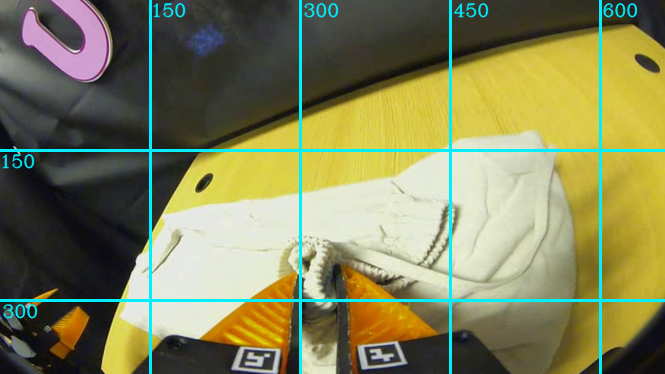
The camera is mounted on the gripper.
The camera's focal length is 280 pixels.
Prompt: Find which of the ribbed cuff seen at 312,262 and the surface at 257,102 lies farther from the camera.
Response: The surface at 257,102.

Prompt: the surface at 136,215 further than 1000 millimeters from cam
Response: No.

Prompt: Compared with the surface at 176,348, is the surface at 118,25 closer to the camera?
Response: No.

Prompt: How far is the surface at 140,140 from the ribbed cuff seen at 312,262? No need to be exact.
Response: 500 millimeters.

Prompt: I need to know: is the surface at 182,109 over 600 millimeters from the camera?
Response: No.

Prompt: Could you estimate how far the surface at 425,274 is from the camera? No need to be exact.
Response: 142 millimeters.

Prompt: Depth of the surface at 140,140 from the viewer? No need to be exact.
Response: 438 millimeters.

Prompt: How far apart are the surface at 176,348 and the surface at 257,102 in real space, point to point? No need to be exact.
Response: 432 millimeters.

